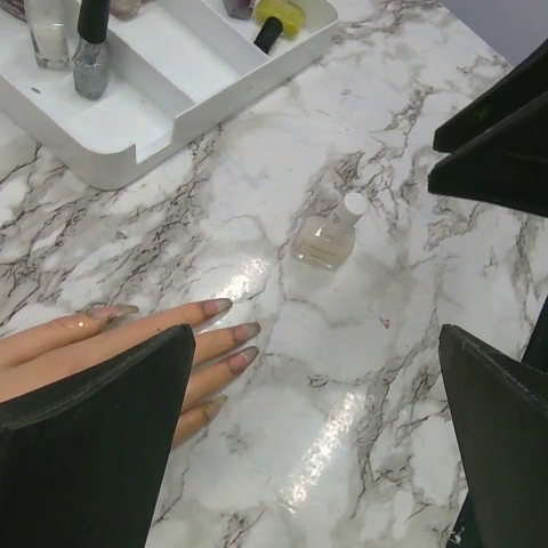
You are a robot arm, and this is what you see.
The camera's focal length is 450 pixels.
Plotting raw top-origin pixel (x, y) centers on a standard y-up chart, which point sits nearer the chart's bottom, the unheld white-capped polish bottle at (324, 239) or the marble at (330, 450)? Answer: The unheld white-capped polish bottle
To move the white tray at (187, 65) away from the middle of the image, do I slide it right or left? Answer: Left
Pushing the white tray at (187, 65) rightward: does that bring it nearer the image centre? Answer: Yes
